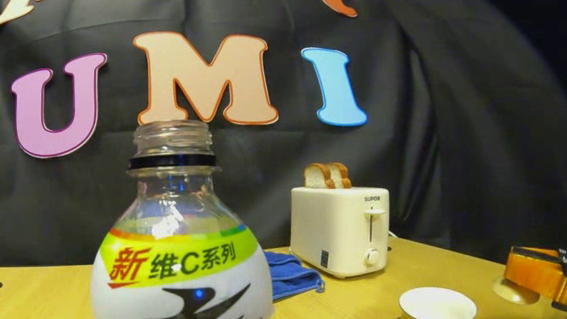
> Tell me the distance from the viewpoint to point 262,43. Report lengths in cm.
Estimated at 72.6 centimeters.
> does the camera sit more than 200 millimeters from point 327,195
yes
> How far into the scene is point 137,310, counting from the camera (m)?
Estimated at 0.052 meters.
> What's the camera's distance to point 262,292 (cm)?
Looks like 7.5 centimeters.
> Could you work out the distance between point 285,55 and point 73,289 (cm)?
~81.9 centimeters
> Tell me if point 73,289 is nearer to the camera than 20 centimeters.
no
